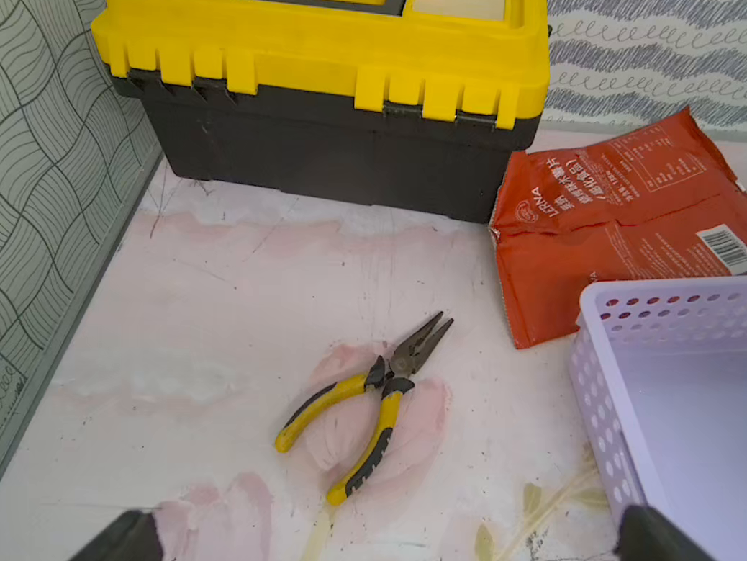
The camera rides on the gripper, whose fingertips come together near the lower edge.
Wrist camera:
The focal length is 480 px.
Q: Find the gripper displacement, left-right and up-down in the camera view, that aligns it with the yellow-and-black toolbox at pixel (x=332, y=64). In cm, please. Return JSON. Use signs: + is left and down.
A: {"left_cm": 4.1, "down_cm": -4.8}
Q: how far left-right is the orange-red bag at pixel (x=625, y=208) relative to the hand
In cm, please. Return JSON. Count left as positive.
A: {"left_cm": -22.8}
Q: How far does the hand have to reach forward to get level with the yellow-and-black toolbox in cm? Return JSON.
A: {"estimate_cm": 31.5}
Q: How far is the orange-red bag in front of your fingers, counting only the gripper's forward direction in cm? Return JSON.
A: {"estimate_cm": 37.5}
